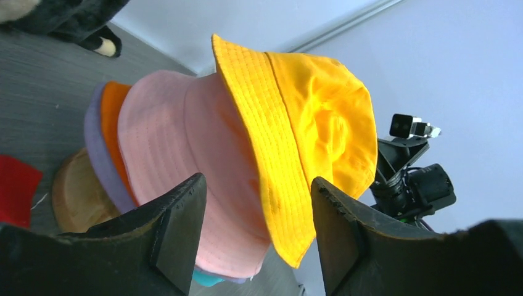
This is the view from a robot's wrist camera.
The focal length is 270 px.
If this photo were flipped top to bottom, which half would the pink hat at <182, 132> appear in, left or right? Left
If a spotlight sweeping sideways lit the pink hat at <182, 132> first and then the yellow hat at <302, 98>, which way was it moving, right or left? Right
